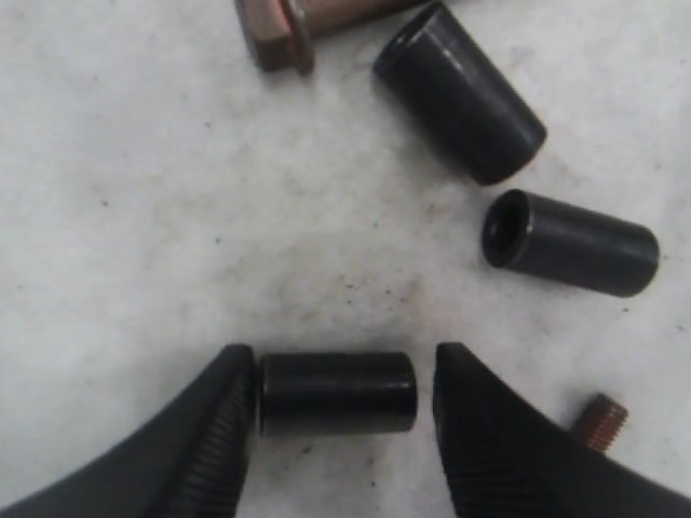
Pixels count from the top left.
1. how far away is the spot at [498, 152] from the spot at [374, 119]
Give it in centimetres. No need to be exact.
3 centimetres
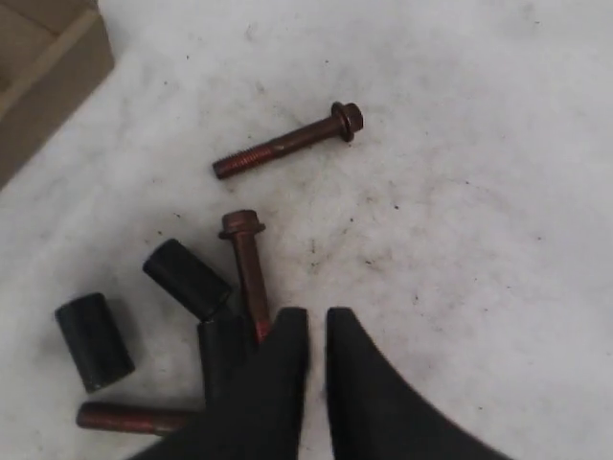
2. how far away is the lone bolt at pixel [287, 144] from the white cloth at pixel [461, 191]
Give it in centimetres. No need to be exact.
9 centimetres
